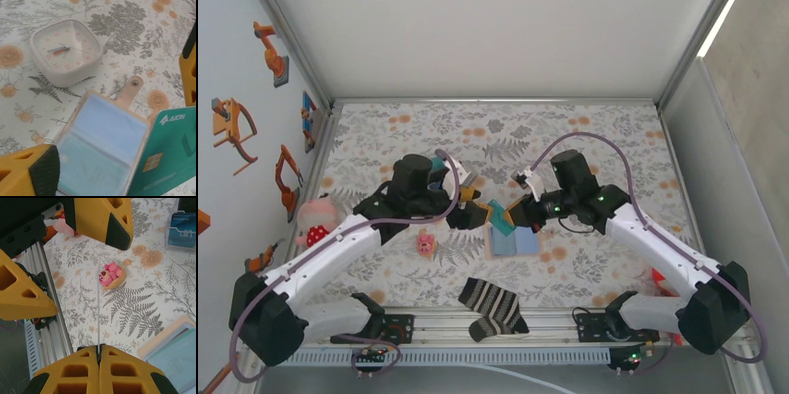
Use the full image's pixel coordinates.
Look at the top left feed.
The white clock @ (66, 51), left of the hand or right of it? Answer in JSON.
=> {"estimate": "left"}
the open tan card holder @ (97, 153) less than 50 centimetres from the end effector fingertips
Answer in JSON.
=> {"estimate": true}
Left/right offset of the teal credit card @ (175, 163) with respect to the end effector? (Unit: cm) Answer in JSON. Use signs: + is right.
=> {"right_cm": 1.9}
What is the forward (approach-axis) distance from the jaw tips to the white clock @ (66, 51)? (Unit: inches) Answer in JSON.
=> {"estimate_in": 9.8}
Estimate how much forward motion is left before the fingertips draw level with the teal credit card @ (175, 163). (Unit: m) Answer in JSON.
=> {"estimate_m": 0.018}
